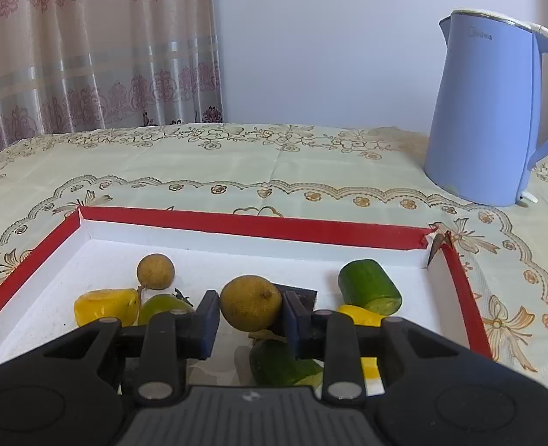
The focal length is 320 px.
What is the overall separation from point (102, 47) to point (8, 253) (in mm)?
847

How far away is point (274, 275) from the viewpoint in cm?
24.0

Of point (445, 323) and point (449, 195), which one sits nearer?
point (445, 323)

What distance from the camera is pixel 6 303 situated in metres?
0.17

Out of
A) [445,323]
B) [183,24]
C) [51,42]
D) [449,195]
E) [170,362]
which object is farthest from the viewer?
[183,24]

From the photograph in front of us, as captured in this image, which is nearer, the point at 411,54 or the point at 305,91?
the point at 411,54

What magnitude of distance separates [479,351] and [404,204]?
21.2 centimetres

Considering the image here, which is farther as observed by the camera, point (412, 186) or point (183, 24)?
point (183, 24)

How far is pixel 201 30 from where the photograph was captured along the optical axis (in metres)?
1.12

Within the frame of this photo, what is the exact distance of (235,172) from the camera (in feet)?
1.32

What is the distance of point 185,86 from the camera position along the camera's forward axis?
1179 millimetres

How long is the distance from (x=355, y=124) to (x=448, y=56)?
0.79 m

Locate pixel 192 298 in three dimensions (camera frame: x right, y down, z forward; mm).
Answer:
(-57, 54, 220)

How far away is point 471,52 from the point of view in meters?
0.28

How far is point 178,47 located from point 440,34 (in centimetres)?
94.5

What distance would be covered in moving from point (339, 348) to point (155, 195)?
322mm

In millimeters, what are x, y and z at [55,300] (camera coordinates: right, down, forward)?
(-172, 62, 209)

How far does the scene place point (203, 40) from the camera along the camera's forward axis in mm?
1143

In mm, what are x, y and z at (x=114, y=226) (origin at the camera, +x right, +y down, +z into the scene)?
(-144, 4, 267)

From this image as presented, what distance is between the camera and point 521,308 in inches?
7.88

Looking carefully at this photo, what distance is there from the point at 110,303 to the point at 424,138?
21.68 inches

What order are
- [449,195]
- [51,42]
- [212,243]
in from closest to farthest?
[212,243]
[449,195]
[51,42]

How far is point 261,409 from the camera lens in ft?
0.17
